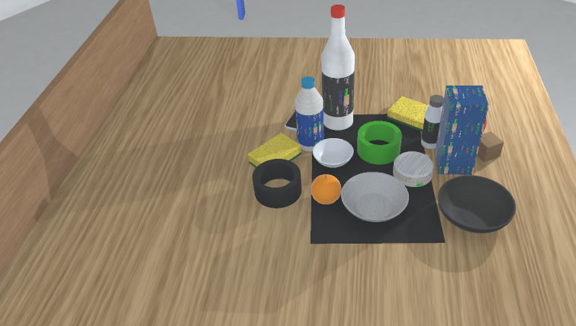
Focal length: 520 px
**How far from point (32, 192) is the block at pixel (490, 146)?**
98.0 cm.

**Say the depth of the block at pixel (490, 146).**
112.2 cm.

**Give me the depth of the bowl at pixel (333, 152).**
120.0 cm.

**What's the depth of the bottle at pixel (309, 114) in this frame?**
114.2 cm.

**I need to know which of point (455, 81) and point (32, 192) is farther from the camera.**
Point (455, 81).

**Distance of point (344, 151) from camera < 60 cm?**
Nope.

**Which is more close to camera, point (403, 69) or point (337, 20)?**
Point (337, 20).

